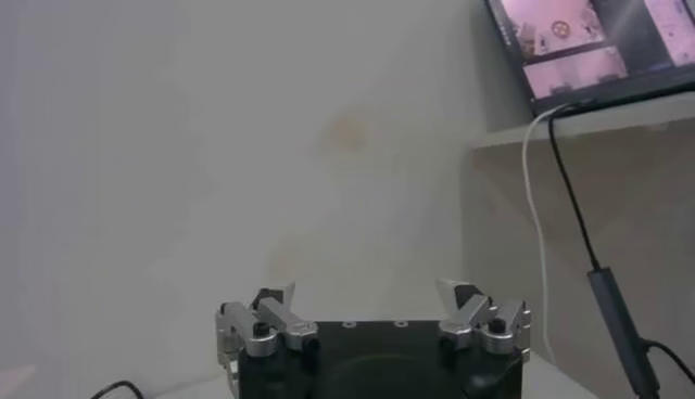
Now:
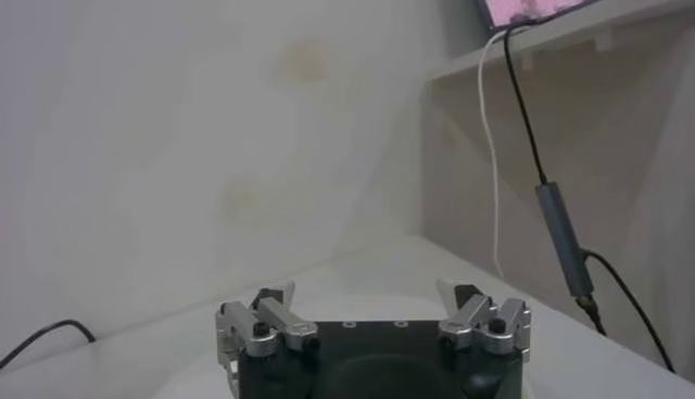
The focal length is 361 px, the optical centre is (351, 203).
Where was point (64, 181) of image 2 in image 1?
[129, 247]
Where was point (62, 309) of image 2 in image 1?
[118, 368]
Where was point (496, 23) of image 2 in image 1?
[537, 95]
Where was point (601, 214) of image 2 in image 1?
[657, 279]
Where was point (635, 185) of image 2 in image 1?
out of view
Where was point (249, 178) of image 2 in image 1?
[295, 244]
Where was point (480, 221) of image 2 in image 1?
[524, 286]
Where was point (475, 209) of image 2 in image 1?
[518, 274]
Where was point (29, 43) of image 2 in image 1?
[112, 127]
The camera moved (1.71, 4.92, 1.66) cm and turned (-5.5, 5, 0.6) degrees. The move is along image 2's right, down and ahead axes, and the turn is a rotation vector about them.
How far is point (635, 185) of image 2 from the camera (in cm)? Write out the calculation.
In image 1: out of view, so can't triangulate
Estimated depth ≈ 73.7 cm
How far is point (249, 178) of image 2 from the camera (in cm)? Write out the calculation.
In image 1: (295, 244)
Lens distortion: small
Corrected for the turn = (295, 244) rotated by (5.5, -5, -0.6) degrees = (263, 210)
Shift in y = 210 − 178 = 32 px
Pixels from centre = 210 − 203 = 7 px
Depth = (focal length × move down − pixels from centre × move ahead) ÷ shift = (361 × 4.92 − 7 × 1.66) ÷ 32 = (1776.12 − 11.62) ÷ 32 = 1764.5 ÷ 32 = 55.1 cm
